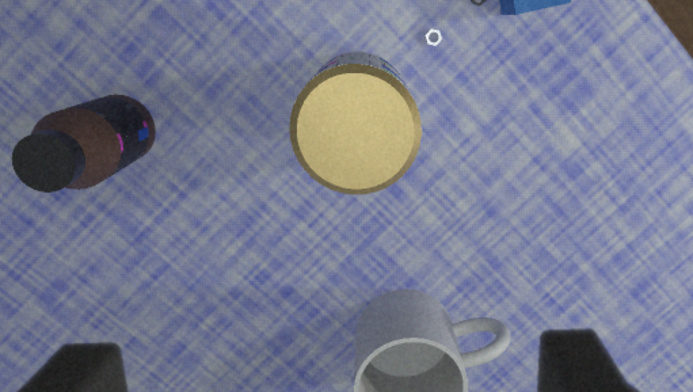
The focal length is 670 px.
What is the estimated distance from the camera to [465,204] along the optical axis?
18.40 inches

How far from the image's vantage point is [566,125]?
1.478ft

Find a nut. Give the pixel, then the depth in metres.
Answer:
[437, 40], 0.438 metres

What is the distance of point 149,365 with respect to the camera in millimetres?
507

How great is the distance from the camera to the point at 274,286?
0.488m

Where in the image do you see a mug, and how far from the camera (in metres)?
(415, 372), 0.498 metres

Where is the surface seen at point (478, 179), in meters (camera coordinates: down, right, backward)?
(-0.012, 0.093, -0.463)

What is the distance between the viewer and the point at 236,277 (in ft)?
1.598

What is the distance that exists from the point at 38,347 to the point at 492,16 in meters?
0.395

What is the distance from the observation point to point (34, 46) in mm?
451

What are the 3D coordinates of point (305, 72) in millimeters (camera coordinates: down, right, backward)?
(-81, -25, -448)

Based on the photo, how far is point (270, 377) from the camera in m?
0.507

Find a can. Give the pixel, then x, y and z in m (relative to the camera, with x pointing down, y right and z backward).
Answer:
[355,125], at (-0.035, 0.005, -0.333)

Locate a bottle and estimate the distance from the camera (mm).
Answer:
[84, 144], 371 mm

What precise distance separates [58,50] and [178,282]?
0.169 m

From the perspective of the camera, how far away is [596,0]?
1.407ft
